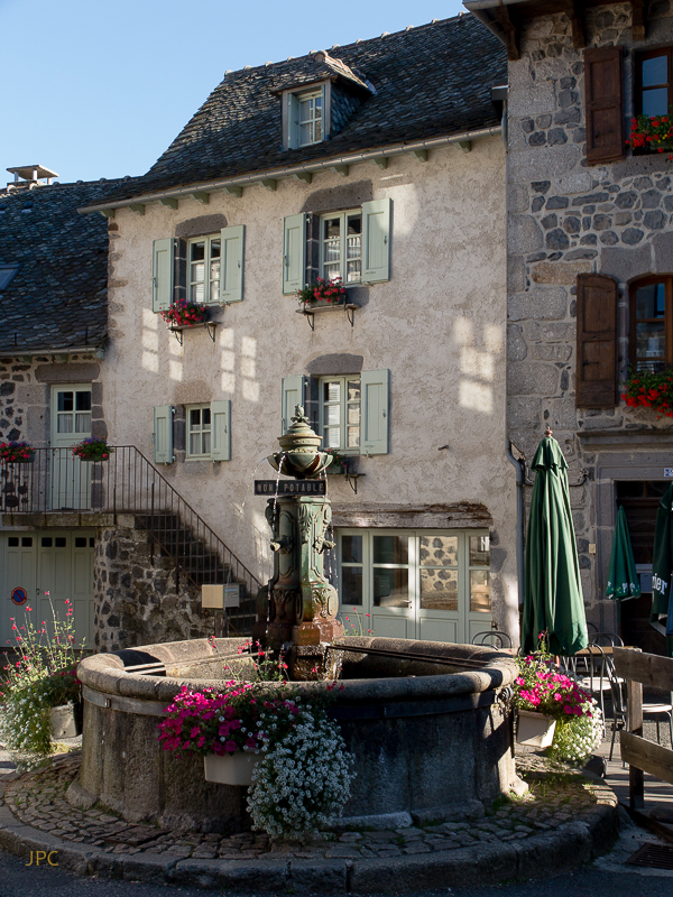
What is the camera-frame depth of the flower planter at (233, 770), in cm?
502.7
